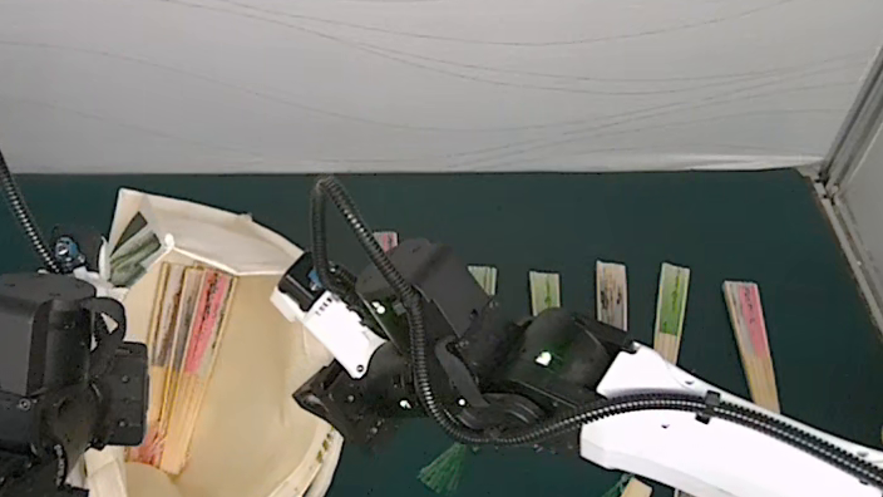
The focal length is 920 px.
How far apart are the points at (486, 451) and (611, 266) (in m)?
0.63
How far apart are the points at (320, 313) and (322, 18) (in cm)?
50.3
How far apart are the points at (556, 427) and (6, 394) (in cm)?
29.9
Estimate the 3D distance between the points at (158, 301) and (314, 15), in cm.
38.7
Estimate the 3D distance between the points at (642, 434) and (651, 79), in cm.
75.6
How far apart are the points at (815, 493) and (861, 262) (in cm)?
86.6
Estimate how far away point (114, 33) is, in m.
1.07
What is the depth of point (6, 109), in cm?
118.9
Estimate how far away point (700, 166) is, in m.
1.29
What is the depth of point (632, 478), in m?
0.52
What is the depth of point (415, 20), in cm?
106.7
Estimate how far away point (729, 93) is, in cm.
118.9
